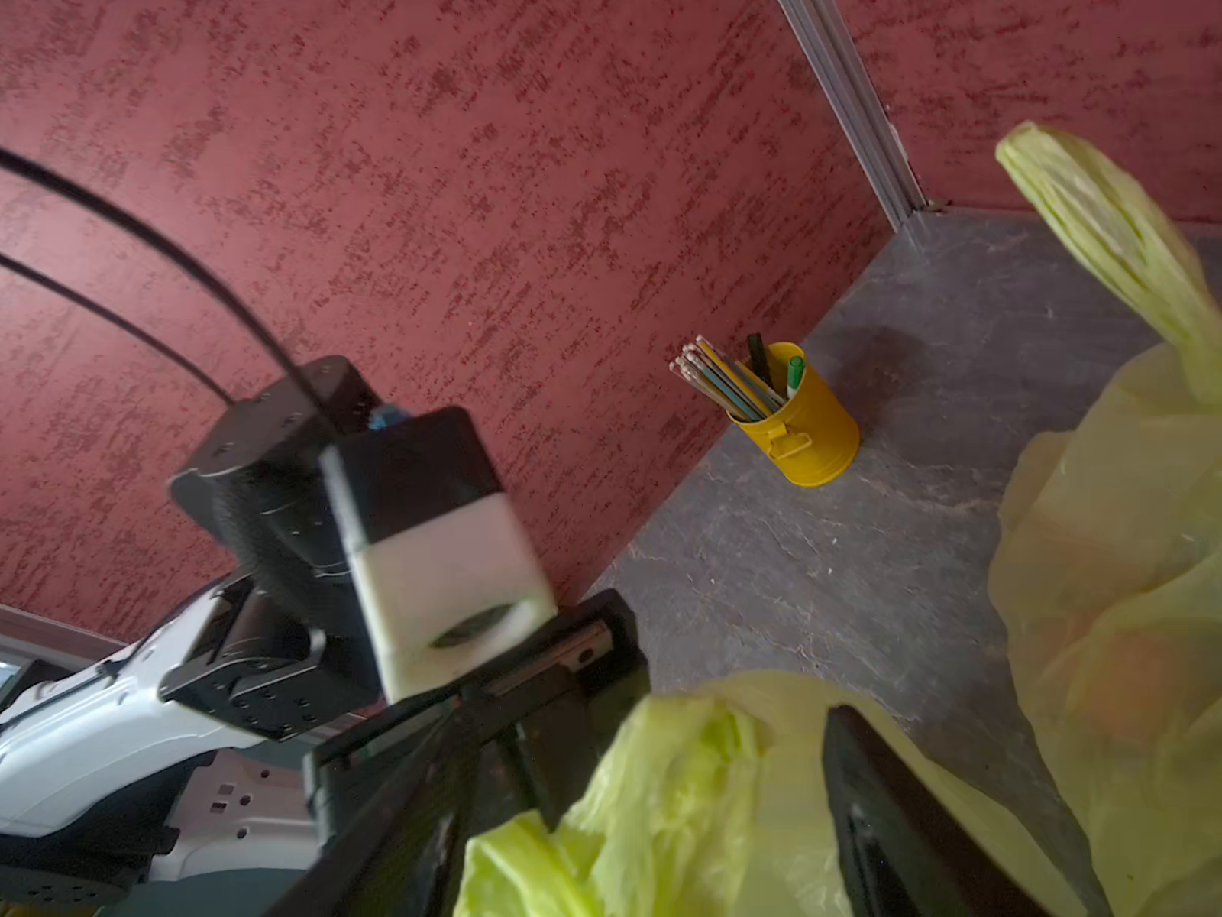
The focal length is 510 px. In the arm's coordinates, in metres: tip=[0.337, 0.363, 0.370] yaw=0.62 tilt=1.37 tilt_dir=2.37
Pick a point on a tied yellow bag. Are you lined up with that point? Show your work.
Tied yellow bag: pixel (1188, 578)
Spot straight below the gripper: below the picture
Error right in the picture ≈ 0.114 m
Error up in the picture ≈ 0.082 m
Picture right, in the arm's axes = (cos(yaw), sin(yaw)) = (cos(0.62), sin(0.62)) = (0.814, 0.581)
Picture up, in the arm's axes = (-sin(yaw), cos(yaw)) = (-0.581, 0.814)
Move = error right * picture right + error up * picture up = 0.114 * (0.814, 0.581) + 0.082 * (-0.581, 0.814) = (0.045, 0.133) m
Goal = tip + move = (0.337, 0.363) + (0.045, 0.133) = (0.382, 0.496) m
Distance to move = sqrt(0.045^2 + 0.133^2) = 0.140 m
Lined up (within 0.02 m)? 0.140 >= 0.02, so no
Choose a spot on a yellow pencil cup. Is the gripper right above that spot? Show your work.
Yellow pencil cup: pixel (806, 437)
Spot straight below the gripper: below the picture
Error right in the picture ≈ -0.031 m
Error up in the picture ≈ 0.338 m
Picture right, in the arm's axes = (cos(yaw), sin(yaw)) = (cos(0.62), sin(0.62)) = (0.814, 0.581)
Picture up, in the arm's axes = (-sin(yaw), cos(yaw)) = (-0.581, 0.814)
Move = error right * picture right + error up * picture up = -0.031 * (0.814, 0.581) + 0.338 * (-0.581, 0.814) = (-0.222, 0.257) m
Goal = tip + move = (0.337, 0.363) + (-0.222, 0.257) = (0.115, 0.620) m
Distance to move = sqrt((-0.222)^2 + 0.257^2) = 0.340 m
Lined up (within 0.02 m)? 0.340 >= 0.02, so no
